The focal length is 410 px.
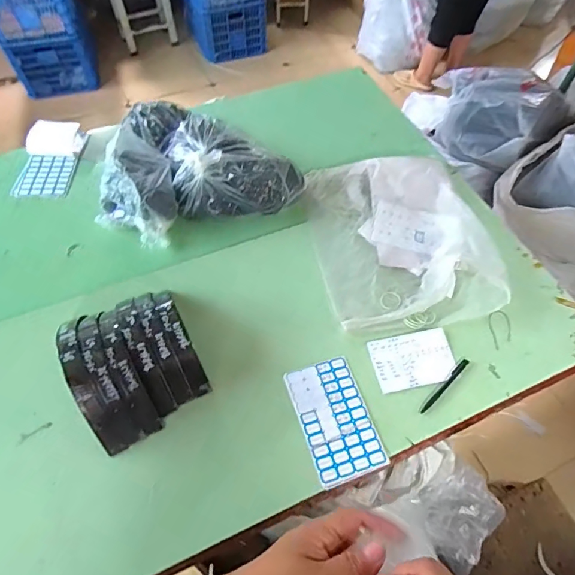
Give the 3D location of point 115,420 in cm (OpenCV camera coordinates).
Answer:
(-28.2, 21.8, 67.1)

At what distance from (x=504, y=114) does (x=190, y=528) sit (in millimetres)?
1581

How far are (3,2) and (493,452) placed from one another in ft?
8.96

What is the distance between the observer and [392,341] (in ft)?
2.65

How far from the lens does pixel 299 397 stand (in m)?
0.74

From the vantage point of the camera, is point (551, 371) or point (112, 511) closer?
point (112, 511)

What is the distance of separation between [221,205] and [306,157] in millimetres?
447

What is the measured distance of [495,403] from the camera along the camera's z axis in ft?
2.46

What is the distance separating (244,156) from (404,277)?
1.405 ft

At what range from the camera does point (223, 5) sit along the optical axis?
7.224 ft

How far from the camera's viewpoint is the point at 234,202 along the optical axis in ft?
2.91

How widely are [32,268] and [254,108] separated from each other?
691 mm

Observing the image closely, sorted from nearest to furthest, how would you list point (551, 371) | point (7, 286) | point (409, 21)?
point (551, 371)
point (7, 286)
point (409, 21)

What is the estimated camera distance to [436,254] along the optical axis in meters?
0.90

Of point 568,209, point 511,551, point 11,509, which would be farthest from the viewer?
point 568,209

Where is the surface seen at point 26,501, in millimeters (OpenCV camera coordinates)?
(-408, 333, 641)

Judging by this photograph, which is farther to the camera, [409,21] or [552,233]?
[409,21]

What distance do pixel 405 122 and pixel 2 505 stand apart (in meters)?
1.24

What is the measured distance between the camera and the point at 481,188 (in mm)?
1715

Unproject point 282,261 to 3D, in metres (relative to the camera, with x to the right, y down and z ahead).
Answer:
(-0.011, -0.057, 0.902)

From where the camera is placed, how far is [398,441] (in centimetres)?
71.2

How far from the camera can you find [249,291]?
0.85 meters

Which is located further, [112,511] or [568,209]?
[568,209]
